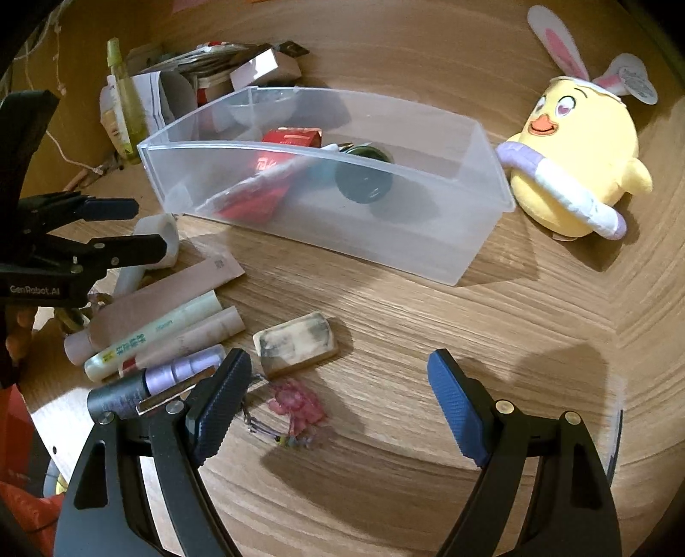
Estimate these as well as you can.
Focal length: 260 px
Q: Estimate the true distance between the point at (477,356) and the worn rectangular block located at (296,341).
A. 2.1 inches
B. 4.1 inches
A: B
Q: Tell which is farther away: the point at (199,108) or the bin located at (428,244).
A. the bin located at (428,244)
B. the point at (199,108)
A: B
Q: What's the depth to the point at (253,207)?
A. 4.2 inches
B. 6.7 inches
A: B
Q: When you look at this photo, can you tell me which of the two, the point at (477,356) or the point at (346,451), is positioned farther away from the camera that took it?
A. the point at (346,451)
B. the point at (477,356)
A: B
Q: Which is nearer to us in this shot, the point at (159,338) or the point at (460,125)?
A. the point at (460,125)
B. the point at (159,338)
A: B
